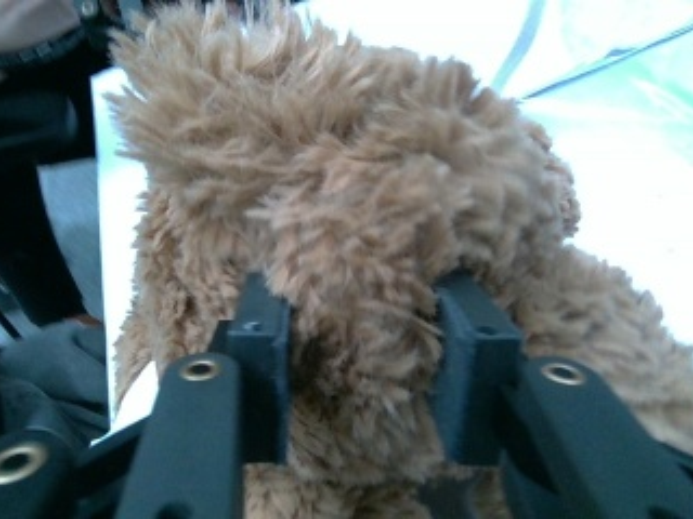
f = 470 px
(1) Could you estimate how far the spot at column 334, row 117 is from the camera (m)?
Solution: 0.101
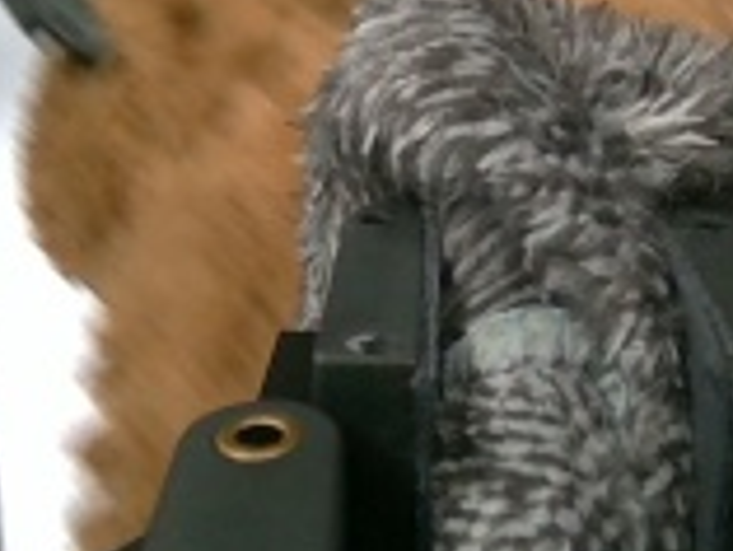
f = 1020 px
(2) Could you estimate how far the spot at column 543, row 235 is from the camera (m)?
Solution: 0.093
